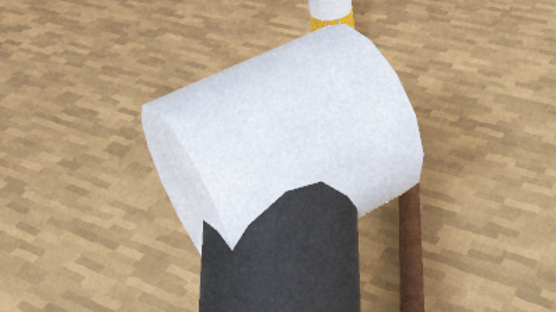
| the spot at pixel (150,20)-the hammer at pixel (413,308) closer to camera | the hammer at pixel (413,308) |
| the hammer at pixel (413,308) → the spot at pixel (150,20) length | 80 centimetres |
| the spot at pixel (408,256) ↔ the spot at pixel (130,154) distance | 44 centimetres |
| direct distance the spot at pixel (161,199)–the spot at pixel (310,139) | 66 centimetres |
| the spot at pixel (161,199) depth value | 101 centimetres |
